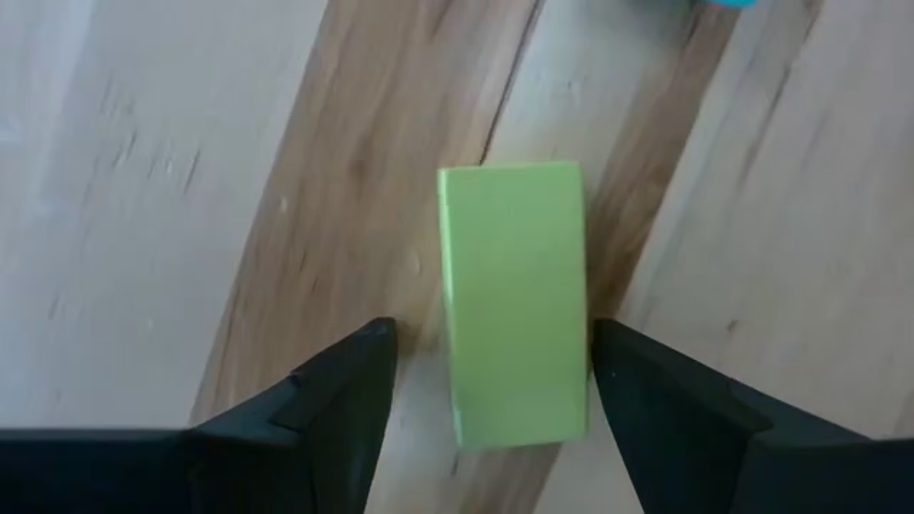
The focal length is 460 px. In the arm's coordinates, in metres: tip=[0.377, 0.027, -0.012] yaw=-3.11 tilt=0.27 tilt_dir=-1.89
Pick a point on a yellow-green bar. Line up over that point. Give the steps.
Yellow-green bar: pixel (516, 299)
Spot straight below the gripper: (503, 341)
Offset right in the image ~ -0.001 m
Offset up in the image ~ 0.014 m
Image right, in the arm's axes = (cos(yaw), sin(yaw)) = (cos(-3.11), sin(-3.11)) = (-1.000, -0.032)
Image up, in the arm's axes = (-sin(yaw), cos(yaw)) = (0.032, -1.000)
Move = offset right * image right + offset up * image up = -0.001 * (-1.000, -0.032) + 0.014 * (0.032, -1.000) = (0.001, -0.014) m
New position = tip + move = (0.377, 0.027) + (0.001, -0.014) = (0.378, 0.013) m
Distance to move = sqrt(0.001**2 + (-0.014)**2) = 0.014 m
Lined up to begin with (within 0.02 m)? 0.014 < 0.02, so yes
